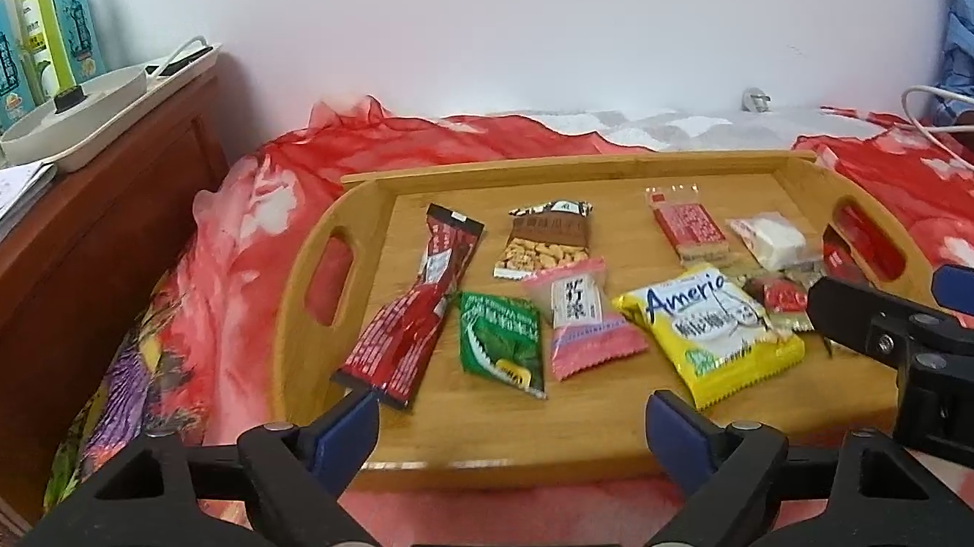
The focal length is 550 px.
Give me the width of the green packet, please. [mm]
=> ~40 mm
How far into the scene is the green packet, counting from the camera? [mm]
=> ~253 mm
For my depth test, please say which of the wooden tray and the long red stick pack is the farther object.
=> the wooden tray
